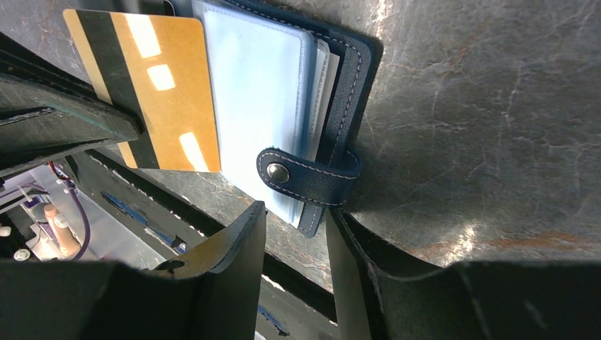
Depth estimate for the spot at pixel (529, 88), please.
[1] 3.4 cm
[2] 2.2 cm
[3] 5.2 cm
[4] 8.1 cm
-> [4] 8.1 cm
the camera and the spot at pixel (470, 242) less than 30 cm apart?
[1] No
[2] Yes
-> [2] Yes
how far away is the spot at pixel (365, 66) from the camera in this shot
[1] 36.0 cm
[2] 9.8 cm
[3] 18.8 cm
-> [2] 9.8 cm
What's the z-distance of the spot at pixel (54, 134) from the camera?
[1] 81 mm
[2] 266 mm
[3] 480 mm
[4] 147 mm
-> [4] 147 mm
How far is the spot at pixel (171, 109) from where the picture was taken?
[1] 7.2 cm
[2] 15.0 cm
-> [2] 15.0 cm
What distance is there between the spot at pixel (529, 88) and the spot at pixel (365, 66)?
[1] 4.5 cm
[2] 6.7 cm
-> [1] 4.5 cm
